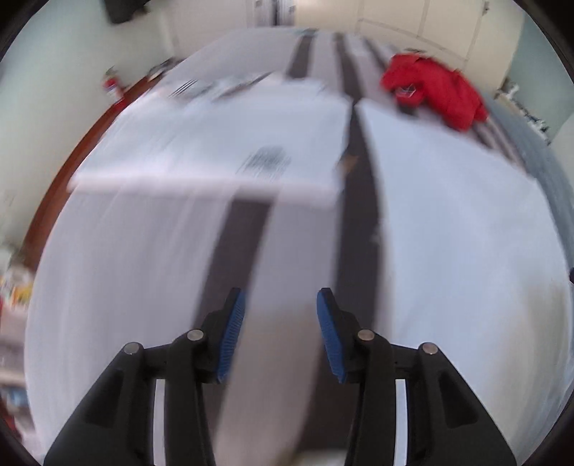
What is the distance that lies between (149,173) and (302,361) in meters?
0.251

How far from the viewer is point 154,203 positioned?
214 mm

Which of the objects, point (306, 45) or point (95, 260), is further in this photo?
point (306, 45)

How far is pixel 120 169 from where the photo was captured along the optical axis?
0.740ft

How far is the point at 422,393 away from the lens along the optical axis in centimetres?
4.8

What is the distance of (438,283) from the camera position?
0.586 ft

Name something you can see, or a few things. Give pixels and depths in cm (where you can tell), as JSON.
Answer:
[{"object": "folded white garment", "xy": [222, 144], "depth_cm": 23.5}, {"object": "crumpled red garment", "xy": [434, 90]}, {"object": "striped bedcover", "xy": [237, 251], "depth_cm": 19.4}]

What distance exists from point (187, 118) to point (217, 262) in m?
0.221

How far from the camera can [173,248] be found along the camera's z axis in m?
0.195

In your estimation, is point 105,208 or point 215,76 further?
point 215,76

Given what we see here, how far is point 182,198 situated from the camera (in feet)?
0.705

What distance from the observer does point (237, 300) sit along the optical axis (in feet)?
0.341

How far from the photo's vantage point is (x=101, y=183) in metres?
0.219

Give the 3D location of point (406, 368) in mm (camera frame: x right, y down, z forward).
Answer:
(45, 49, 62)

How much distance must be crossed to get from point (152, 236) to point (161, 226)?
1.4 cm

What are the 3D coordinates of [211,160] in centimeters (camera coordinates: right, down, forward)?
(-7.8, -8.2, 22.4)

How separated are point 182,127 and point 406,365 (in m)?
0.329

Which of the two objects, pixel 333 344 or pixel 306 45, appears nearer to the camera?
pixel 333 344
